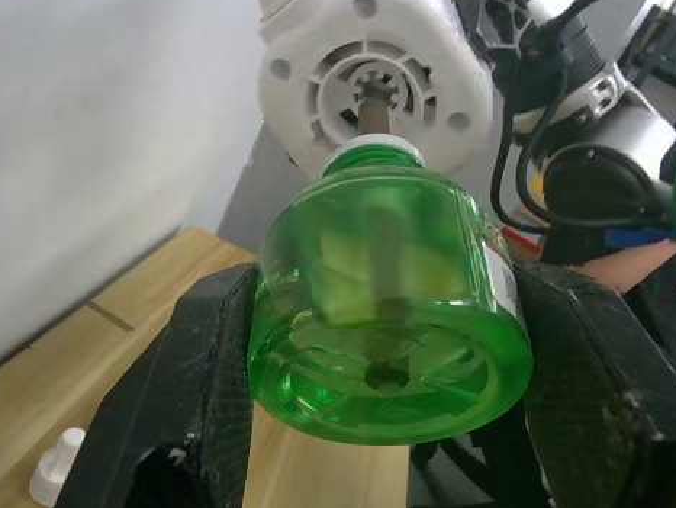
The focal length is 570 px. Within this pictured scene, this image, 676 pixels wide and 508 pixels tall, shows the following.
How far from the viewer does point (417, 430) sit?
95mm

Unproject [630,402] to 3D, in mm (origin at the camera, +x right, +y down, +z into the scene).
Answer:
(31, 16, 61)

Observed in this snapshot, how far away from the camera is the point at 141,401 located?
0.210ft

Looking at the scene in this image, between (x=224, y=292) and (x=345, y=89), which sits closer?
(x=224, y=292)

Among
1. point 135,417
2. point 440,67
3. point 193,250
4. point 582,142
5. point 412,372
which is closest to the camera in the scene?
point 135,417

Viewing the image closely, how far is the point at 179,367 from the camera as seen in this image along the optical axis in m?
0.067

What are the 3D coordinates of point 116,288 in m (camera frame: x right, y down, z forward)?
(-0.189, 0.029, 0.491)

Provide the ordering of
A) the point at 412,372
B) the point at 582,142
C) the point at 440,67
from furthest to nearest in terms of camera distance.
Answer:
1. the point at 582,142
2. the point at 440,67
3. the point at 412,372

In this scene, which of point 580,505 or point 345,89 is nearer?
point 580,505

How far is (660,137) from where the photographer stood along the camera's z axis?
29.3 centimetres

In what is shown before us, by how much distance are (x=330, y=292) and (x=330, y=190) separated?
0.069ft

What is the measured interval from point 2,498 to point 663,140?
1.298 feet

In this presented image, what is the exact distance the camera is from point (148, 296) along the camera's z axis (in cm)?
50.2

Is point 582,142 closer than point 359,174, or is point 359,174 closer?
point 359,174

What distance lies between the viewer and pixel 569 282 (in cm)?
8.2

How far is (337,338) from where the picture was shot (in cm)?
8.0

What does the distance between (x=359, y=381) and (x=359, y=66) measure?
0.090m

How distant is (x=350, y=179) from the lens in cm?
9.4

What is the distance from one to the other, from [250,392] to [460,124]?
0.097 m

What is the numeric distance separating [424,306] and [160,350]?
0.110ft

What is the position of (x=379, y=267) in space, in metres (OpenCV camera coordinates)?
(0.006, 0.002, 0.079)

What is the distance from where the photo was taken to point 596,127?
29.3cm

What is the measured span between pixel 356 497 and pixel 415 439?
368mm
